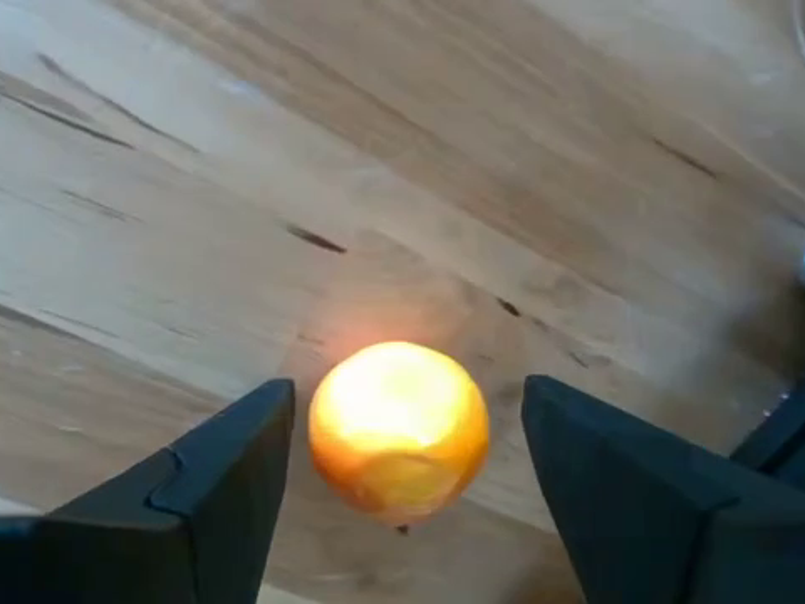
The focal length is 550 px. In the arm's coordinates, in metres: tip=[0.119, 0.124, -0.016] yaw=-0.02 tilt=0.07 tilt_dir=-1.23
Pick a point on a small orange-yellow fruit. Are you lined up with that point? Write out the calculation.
Small orange-yellow fruit: at (401, 426)
Spot straight below the gripper: (417, 393)
Error right in the picture ≈ -0.005 m
Error up in the picture ≈ 0.006 m, ignoring height (the point only appears below the landing spot because of the viewpoint)
Picture right, in the arm's axes = (cos(yaw), sin(yaw)) = (cos(-0.02), sin(-0.02)) = (1.000, -0.020)
Picture up, in the arm's axes = (-sin(yaw), cos(yaw)) = (0.020, 1.000)
Move = error right × picture right + error up × picture up = -0.005 × (1.000, -0.020) + 0.006 × (0.020, 1.000) = (-0.005, 0.006) m
New position = tip + move = (0.119, 0.124) + (-0.005, 0.006) = (0.114, 0.130) m
Distance to move = √((-0.005)² + 0.006²) = 0.008 m
Lined up (within 0.02 m)? 0.008 < 0.02, so yes
